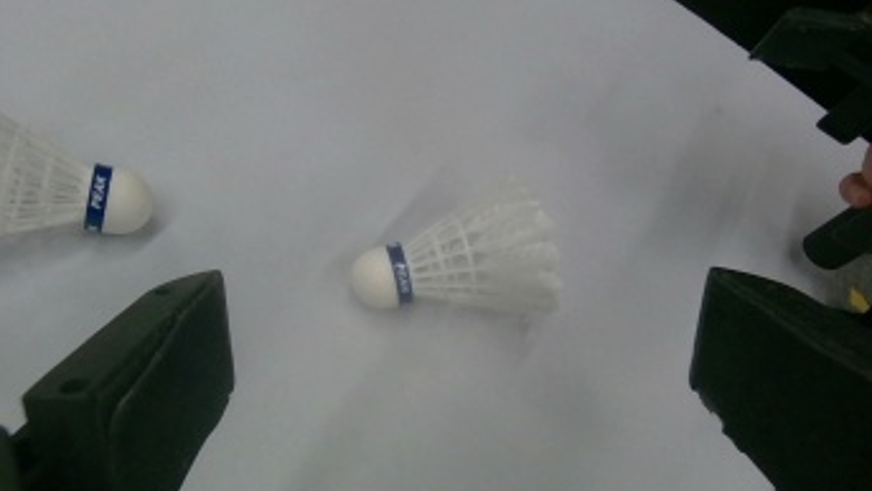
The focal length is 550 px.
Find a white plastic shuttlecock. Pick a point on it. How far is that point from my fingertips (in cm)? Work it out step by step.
Where the fingertips would meet: at (454, 299), depth ~ 11.4 cm
White plastic shuttlecock: at (479, 258), depth ~ 21.5 cm
Forward = object depth - fingertip depth = 21.5 - 11.4 = 10.1 cm
Right of the fingertips ~ 1.8 cm
Down from the fingertips ~ -0.9 cm
Total distance = sqrt(forward**2 + right**2 + down**2) = sqrt(10.1**2 + 1.8**2 + (-0.9)**2) = 10.3 cm
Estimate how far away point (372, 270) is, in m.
0.220
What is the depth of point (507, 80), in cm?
32.6
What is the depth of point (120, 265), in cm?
21.6
